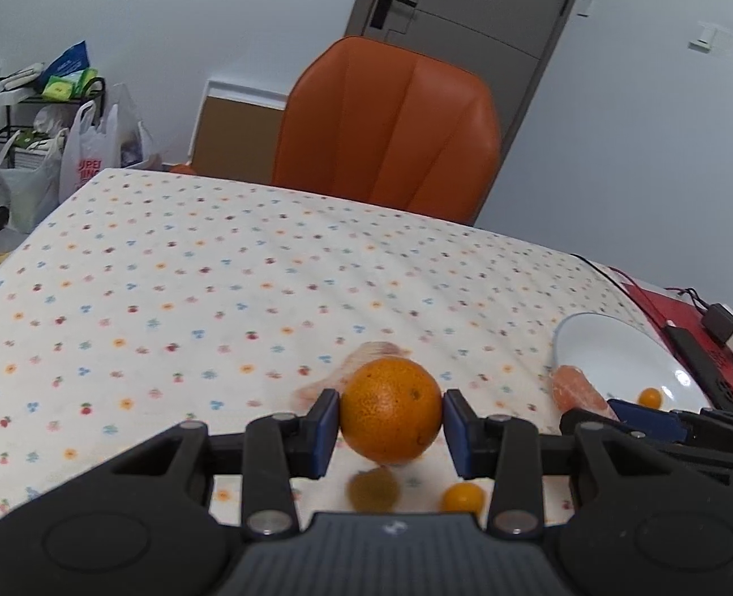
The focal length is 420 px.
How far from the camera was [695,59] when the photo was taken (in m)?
0.80

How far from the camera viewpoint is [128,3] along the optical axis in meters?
1.23

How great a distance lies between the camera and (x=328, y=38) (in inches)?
58.75

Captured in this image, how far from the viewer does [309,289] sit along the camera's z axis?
0.34 metres

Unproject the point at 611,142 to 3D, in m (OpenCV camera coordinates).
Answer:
(0.830, -0.536, 1.190)

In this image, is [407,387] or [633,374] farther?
[633,374]

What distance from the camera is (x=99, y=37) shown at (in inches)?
50.76

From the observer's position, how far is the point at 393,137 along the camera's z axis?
3.039 feet

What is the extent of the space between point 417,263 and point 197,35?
5.333ft

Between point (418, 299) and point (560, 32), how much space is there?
181.4cm

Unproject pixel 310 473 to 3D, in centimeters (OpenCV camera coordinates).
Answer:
(-1.5, 4.6, 10.4)

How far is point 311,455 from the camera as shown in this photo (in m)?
0.10

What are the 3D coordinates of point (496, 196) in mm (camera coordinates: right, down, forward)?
(623, -489, 1920)

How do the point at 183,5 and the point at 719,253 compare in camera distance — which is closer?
the point at 719,253

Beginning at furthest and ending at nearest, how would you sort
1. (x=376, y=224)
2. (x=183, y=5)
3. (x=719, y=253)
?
1. (x=183, y=5)
2. (x=719, y=253)
3. (x=376, y=224)

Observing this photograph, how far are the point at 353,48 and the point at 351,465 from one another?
886mm

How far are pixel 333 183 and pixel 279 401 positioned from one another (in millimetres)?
781

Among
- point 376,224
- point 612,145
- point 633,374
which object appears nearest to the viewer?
point 633,374

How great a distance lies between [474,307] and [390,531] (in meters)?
0.34

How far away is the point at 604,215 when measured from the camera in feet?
3.97

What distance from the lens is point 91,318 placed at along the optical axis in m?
0.25

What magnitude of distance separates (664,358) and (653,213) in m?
0.89

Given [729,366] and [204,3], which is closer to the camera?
[729,366]
